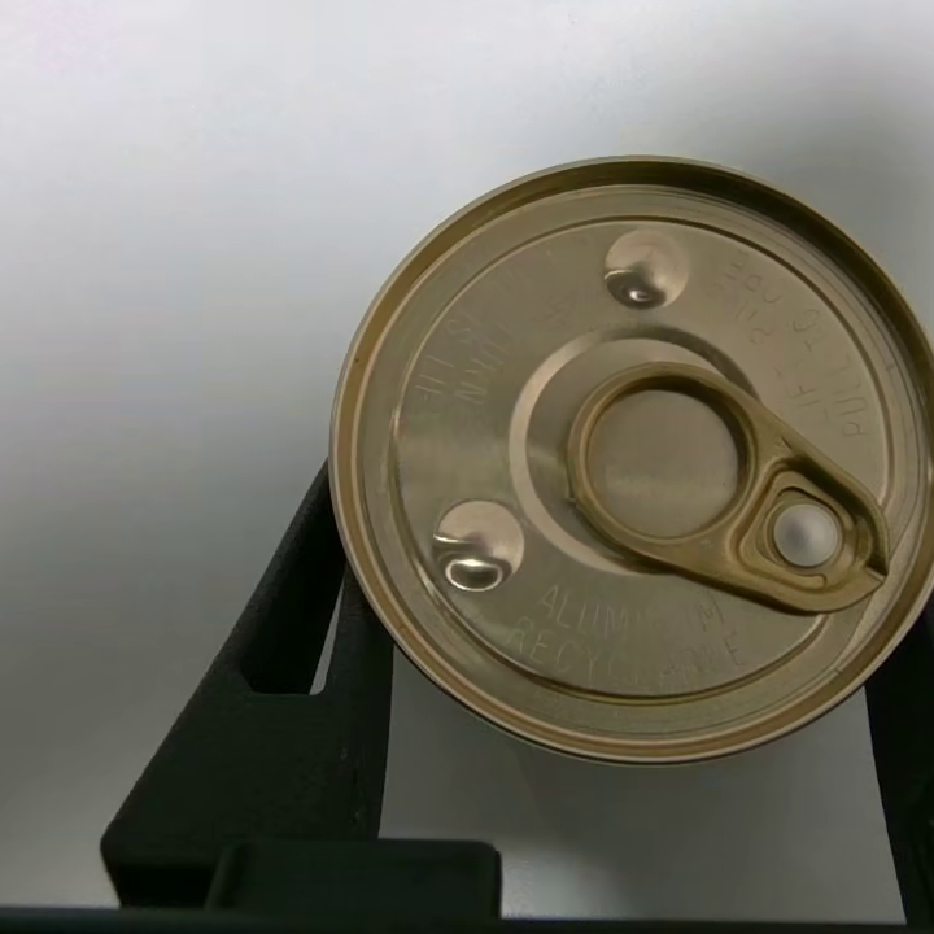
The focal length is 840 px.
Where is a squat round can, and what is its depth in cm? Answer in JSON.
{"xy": [641, 462], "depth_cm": 9.2}
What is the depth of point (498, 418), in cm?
9.4
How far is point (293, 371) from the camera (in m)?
0.136
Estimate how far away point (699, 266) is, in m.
0.097
